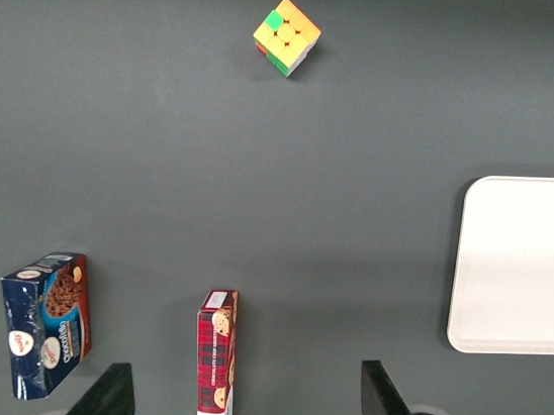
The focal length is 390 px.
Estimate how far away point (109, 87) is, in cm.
51.9
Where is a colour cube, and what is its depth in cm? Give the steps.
Pixel: (286, 34)
Opposite edges: (267, 56), (305, 17)
Apparent size = sqrt((305 - 267)**2 + (56 - 17)**2) = 54 px
Physical size ~ 6.1 cm
Depth = focal length * physical size / apparent size = 390 * 6.1 / 54 = 44.1 cm
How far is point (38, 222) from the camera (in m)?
0.56
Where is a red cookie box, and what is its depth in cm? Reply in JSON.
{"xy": [216, 315], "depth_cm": 49.4}
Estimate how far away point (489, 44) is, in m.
0.51
